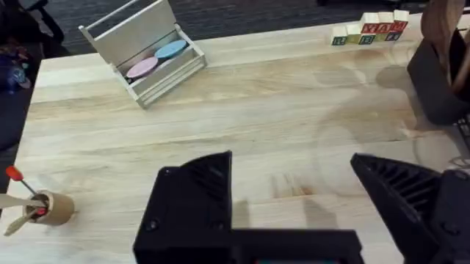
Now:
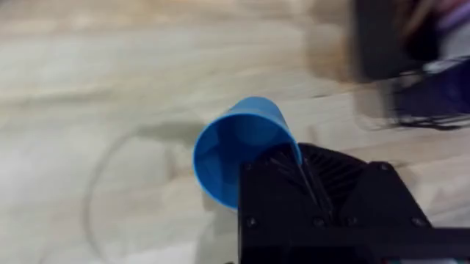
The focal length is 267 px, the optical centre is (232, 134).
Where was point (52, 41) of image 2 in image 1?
[199, 108]
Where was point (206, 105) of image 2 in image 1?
[299, 148]
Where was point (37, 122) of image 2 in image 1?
[187, 157]
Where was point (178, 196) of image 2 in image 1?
[279, 213]
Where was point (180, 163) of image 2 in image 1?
[280, 189]
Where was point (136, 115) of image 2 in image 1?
[249, 153]
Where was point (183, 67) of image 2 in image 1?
[281, 122]
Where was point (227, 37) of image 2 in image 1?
[312, 101]
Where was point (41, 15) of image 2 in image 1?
[194, 94]
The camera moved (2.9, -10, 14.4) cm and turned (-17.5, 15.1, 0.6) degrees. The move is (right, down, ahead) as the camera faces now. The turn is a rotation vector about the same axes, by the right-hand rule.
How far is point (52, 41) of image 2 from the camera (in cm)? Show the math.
In image 1: (199, 108)
Lens distortion: small
Without the rotation = (199, 108) rotated by (17.5, -15.1, -0.6) degrees = (116, 15)
Disparity in x = 116 - 52 = 64 px
Pixels from centre = 116 - 232 = -116 px
Depth = (focal length · move right - pixels from centre · move ahead) / disparity = (267 · 2.9 - (-116) · 14.4) / 64 = (774.3 - (-1670.4)) / 64 = 2444.7 / 64 = 38.2 cm
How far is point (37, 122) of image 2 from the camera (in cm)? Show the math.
In image 1: (187, 157)
Lens distortion: small
Without the rotation = (187, 157) rotated by (17.5, -15.1, -0.6) degrees = (107, 73)
Disparity in x = 107 - 37 = 70 px
Pixels from centre = 107 - 232 = -125 px
Depth = (focal length · move right - pixels from centre · move ahead) / disparity = (267 · 2.9 - (-125) · 14.4) / 70 = (774.3 - (-1800)) / 70 = 2574.3 / 70 = 36.8 cm
